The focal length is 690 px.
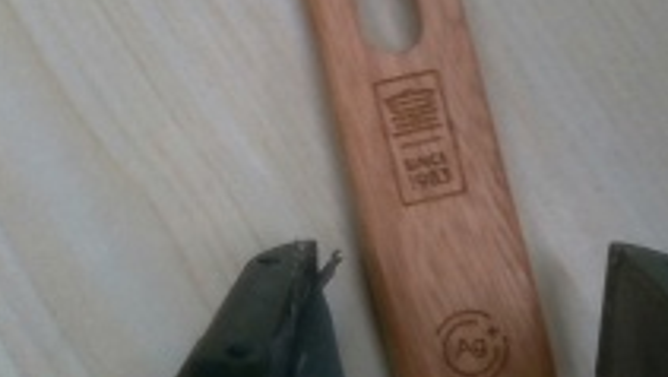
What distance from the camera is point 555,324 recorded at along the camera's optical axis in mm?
115

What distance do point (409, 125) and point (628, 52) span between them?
43mm

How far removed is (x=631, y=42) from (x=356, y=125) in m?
0.053

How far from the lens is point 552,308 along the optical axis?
0.378ft

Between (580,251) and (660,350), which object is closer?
(660,350)

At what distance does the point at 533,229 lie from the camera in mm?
117

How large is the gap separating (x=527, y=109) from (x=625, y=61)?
20mm

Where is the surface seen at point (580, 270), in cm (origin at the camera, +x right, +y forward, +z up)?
(4.3, 11.6, -1.4)

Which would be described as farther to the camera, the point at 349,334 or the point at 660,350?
the point at 349,334

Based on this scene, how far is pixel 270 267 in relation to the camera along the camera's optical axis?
89mm

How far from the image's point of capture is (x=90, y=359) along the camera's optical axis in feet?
0.376

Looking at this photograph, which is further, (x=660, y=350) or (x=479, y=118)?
(x=479, y=118)

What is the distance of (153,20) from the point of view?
0.398ft

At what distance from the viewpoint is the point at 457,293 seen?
10.7cm

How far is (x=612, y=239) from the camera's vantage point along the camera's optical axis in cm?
11.7

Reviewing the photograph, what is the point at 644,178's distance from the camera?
118 mm

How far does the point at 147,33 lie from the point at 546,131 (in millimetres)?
70

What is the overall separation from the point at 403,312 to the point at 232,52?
0.052m

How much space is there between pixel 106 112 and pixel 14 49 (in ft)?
0.060

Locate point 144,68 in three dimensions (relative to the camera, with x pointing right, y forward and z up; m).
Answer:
(-0.031, 0.120, 0.020)

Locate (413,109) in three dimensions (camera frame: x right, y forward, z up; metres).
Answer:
(0.013, 0.112, 0.013)
